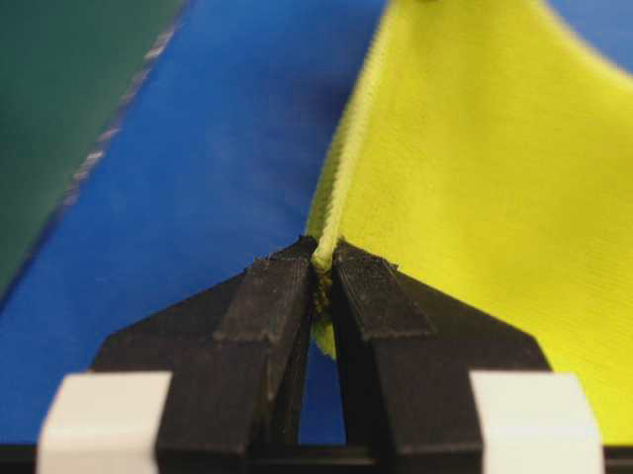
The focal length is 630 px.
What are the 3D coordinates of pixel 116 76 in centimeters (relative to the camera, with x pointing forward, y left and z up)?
(25.1, 7.5, 6.3)

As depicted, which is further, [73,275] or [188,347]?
[73,275]

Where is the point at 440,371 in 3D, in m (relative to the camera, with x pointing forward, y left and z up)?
(0.075, -0.016, -0.017)

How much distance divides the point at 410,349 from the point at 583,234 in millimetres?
146

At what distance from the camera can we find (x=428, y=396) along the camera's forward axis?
7.1 centimetres

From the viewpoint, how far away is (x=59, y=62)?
253mm

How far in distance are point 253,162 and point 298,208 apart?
0.03m

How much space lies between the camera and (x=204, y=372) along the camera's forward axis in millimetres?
75

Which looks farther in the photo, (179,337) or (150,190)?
(150,190)

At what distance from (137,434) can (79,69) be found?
21.8 centimetres

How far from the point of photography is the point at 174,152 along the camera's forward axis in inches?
9.63

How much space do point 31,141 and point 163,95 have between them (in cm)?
5.4

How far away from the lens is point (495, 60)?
21.2cm

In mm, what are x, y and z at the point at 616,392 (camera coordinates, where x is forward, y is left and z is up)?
(192, -96, -49)

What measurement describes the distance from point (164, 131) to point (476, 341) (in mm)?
192

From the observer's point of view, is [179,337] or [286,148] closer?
[179,337]

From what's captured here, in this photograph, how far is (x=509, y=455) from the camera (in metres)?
0.06

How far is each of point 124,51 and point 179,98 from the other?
0.098 feet

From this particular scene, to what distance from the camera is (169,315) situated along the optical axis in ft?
0.30

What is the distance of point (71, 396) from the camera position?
71mm

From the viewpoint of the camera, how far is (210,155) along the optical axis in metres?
0.24
